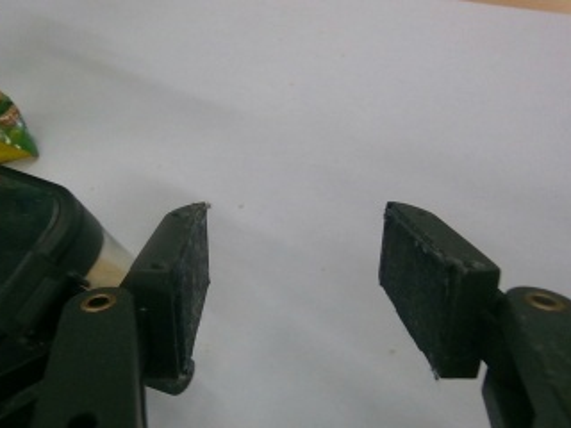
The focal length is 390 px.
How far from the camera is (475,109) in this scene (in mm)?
232

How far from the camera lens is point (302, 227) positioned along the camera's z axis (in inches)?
8.18

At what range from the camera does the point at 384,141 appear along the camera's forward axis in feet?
0.76

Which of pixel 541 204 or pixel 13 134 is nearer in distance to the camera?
pixel 541 204

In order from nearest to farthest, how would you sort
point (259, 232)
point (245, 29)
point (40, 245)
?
point (40, 245)
point (259, 232)
point (245, 29)

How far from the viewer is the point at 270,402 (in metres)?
0.16

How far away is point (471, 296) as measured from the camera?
7.2 centimetres

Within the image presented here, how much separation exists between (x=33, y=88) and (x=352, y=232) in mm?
323

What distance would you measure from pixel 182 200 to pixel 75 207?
0.10 m

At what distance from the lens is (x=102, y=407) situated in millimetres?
47

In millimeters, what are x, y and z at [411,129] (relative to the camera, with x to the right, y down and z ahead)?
(74, -50, 233)

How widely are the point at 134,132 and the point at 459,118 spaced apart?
0.22 metres

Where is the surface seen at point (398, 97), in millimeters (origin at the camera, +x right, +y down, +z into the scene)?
(72, -74, 250)

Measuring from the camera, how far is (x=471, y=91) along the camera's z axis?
0.24 m

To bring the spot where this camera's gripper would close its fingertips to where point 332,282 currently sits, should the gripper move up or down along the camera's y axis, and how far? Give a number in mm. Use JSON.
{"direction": "down", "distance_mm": 27}

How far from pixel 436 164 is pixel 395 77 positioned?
0.258 ft

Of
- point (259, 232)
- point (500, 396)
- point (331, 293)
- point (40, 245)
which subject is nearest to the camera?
point (500, 396)

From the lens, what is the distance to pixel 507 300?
0.227 feet

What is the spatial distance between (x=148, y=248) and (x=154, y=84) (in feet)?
0.87

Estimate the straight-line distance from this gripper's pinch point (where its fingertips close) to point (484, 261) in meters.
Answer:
0.05

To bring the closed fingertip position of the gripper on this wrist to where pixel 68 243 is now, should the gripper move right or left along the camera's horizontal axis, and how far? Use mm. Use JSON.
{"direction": "left", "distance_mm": 75}

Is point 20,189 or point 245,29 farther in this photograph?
point 245,29

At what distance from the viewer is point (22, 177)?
14.2 centimetres

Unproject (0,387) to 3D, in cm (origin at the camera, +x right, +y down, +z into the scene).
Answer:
(-4.5, 2.7, 5.8)

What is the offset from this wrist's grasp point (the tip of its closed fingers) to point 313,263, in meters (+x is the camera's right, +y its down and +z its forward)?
(0.011, 0.018, 0.082)

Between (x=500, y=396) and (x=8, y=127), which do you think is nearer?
(x=500, y=396)

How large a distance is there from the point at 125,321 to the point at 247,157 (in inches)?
7.49
